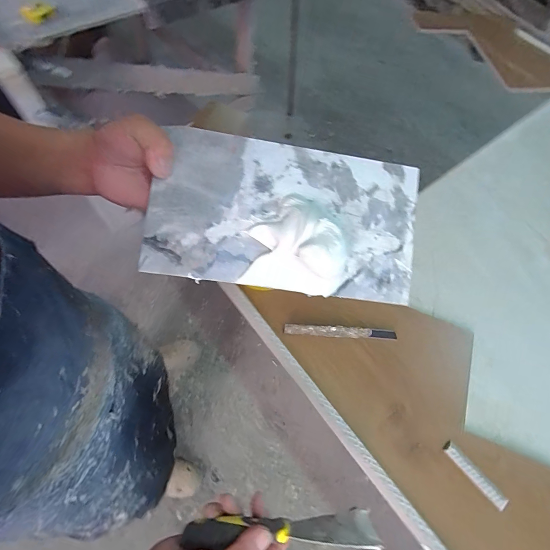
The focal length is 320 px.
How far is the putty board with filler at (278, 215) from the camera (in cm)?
31.8
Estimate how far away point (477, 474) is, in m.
0.445
